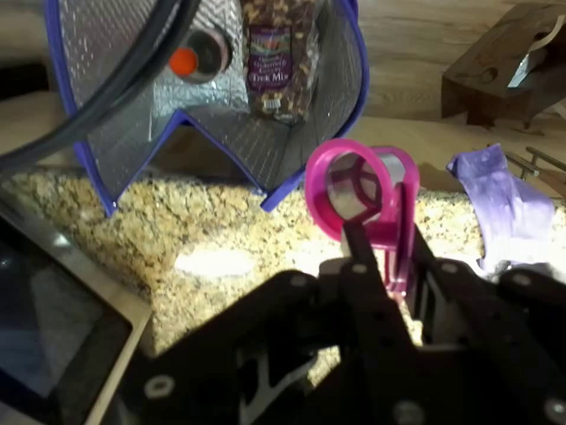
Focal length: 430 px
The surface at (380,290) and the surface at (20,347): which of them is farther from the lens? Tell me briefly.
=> Looks like the surface at (20,347).
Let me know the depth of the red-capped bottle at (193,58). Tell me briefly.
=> It's 522 mm away.
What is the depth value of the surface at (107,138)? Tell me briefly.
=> 476 mm, roughly.
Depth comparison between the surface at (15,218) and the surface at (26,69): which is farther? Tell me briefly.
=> The surface at (26,69) is more distant.
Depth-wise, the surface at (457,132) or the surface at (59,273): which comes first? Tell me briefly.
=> It looks like the surface at (59,273) is nearer.
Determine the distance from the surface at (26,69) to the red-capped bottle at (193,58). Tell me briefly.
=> About 977 mm apart.
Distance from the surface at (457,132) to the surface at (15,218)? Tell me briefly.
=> It comes to 1052 mm.
